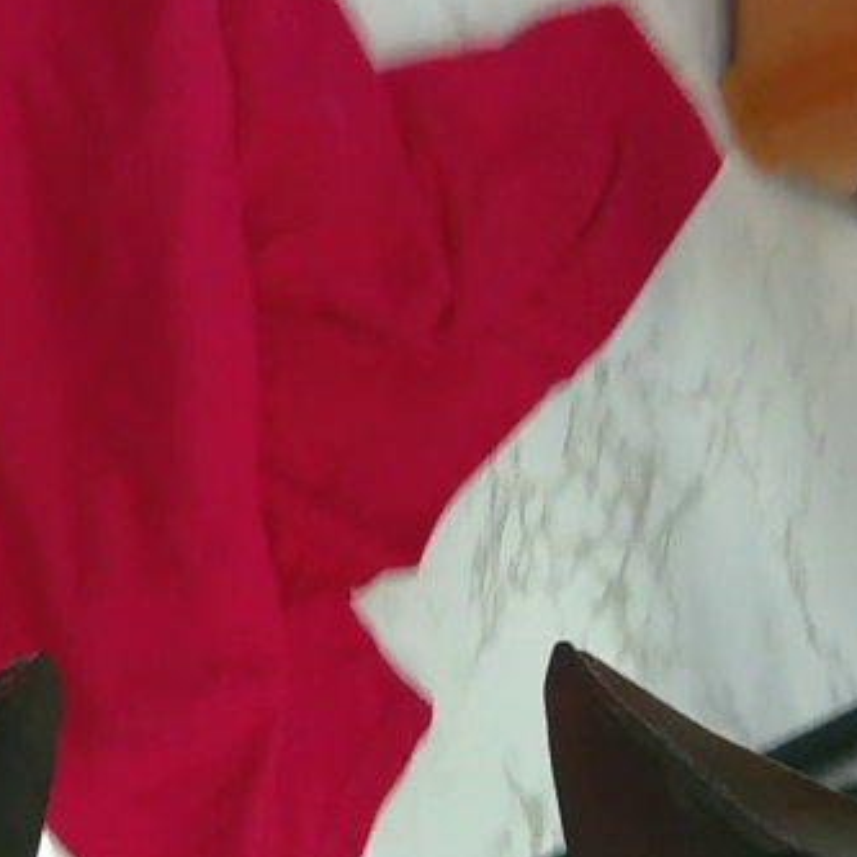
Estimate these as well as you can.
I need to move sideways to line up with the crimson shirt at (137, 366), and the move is 5.8 cm left.
